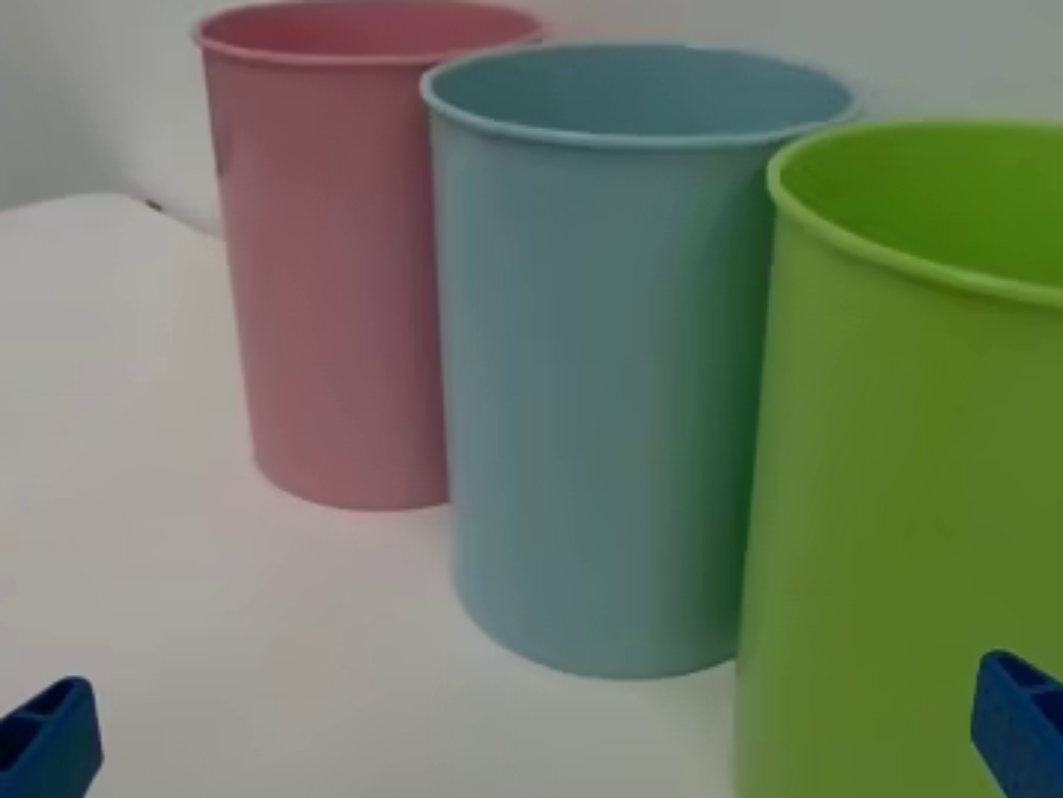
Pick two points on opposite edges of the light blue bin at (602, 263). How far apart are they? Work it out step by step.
Physical size ~ 26.6 cm
Opposite edges: (637, 43), (637, 674)
Apparent size = 674 - 43 = 631 px
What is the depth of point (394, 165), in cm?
49.4
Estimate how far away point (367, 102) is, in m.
0.480
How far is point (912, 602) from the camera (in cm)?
31.0
